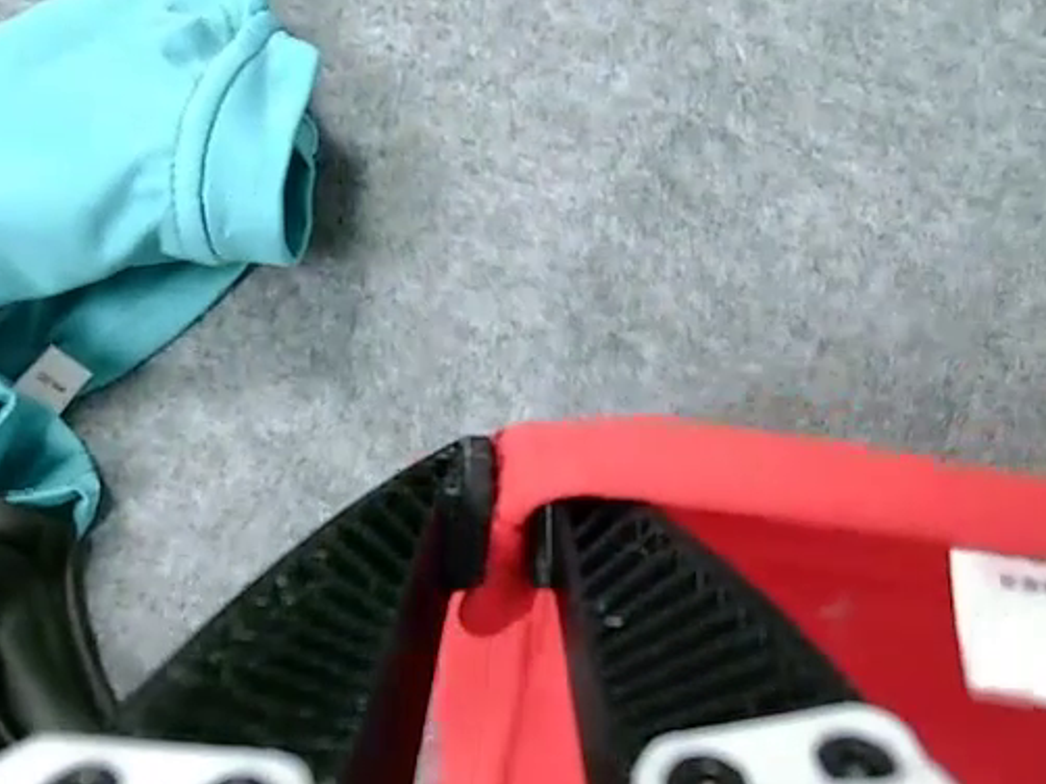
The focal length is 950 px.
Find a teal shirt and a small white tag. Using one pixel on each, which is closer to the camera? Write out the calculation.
Teal shirt: at (111, 153), depth ≈ 22.7 cm
Small white tag: at (55, 378), depth ≈ 25.6 cm
Compare the depths: 22.7 < 25.6
Closer: teal shirt
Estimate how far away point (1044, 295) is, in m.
0.28
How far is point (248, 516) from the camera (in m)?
0.26
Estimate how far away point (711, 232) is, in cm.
28.1
